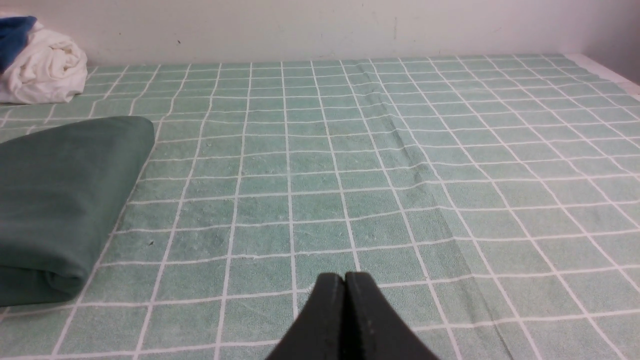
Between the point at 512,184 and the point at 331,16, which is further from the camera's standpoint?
the point at 331,16

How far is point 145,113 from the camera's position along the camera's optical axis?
56.7 centimetres

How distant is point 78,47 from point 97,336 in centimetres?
57.9

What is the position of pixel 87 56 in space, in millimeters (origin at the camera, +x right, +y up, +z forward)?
(-381, 208, 718)

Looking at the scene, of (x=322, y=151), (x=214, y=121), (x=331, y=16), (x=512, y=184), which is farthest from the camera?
(x=331, y=16)

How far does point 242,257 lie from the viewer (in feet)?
1.135

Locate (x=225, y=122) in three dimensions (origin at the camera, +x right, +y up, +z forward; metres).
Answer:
(-0.124, 0.079, 0.545)

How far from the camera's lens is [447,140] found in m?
0.509

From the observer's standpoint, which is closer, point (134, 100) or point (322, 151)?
point (322, 151)

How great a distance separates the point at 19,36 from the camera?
630mm

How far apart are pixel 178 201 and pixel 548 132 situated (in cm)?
41.3

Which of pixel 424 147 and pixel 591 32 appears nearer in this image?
pixel 424 147

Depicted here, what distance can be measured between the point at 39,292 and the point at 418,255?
0.264 m

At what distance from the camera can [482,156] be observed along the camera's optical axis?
1.573 ft

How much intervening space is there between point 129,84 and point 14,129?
6.68 inches

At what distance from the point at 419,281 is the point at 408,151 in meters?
0.197

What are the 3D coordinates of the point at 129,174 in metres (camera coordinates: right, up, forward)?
(-0.175, 0.012, 0.397)

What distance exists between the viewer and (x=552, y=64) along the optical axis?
2.408ft

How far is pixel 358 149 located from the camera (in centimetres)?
49.3

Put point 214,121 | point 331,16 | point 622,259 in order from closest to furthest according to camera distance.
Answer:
point 622,259 < point 214,121 < point 331,16

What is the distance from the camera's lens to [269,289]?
32.0 centimetres

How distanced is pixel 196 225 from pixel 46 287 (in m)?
0.115

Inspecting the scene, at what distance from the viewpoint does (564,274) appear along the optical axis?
332 mm
